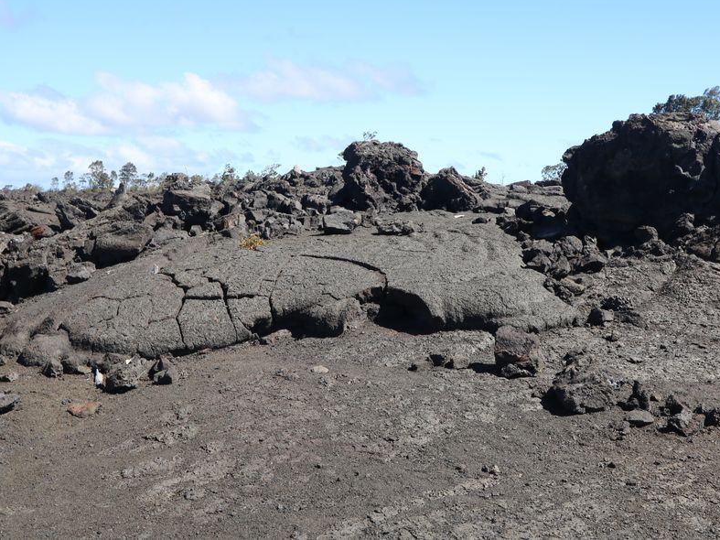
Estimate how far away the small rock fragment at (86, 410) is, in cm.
760.5
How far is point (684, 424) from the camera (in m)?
6.672
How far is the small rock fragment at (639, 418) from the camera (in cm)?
677.7
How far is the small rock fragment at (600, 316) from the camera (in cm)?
896.1
